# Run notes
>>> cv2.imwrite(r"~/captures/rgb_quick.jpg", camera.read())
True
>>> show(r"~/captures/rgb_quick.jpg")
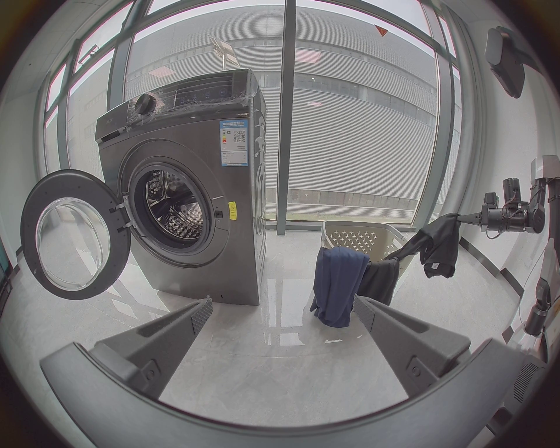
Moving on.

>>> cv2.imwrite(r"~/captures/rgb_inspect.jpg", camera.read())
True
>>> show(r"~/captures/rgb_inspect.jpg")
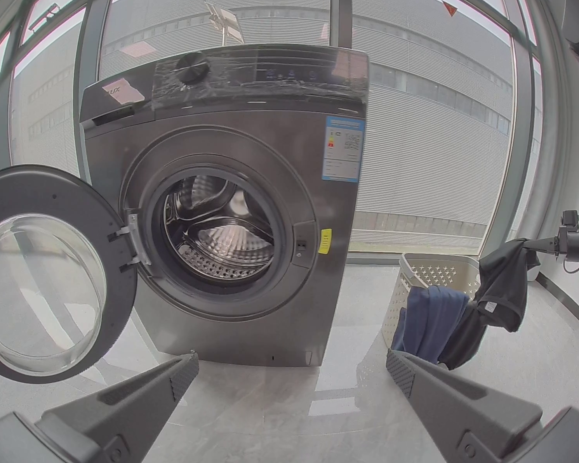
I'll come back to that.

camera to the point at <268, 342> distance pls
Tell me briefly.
The point at <268, 342> is at a depth of 52.1cm.
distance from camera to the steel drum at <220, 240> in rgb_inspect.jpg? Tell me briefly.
The camera sees the steel drum at <220, 240> in rgb_inspect.jpg at a depth of 70.6cm.
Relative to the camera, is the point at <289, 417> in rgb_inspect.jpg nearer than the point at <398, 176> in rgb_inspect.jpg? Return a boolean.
True
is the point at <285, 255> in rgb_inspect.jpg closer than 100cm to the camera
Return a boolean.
True
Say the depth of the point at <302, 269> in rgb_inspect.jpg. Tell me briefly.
Relative to the camera, the point at <302, 269> in rgb_inspect.jpg sits at a depth of 43.2cm.
